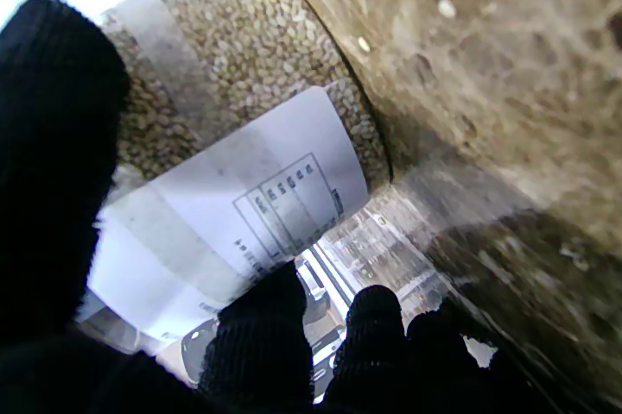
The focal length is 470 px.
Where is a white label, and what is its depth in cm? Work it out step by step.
Location: (222, 219)
Edge pixels: (100, 297), (352, 149)
Size in the image = sqrt((352 - 100)^2 + (297 - 149)^2) = 292 px
Actual size ≈ 5.9 cm
Depth = focal length * actual size / size in the image = 470 * 5.9 / 292 = 9.5 cm
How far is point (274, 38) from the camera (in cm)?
10.0
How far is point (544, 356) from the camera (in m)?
0.104
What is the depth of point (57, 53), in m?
0.073
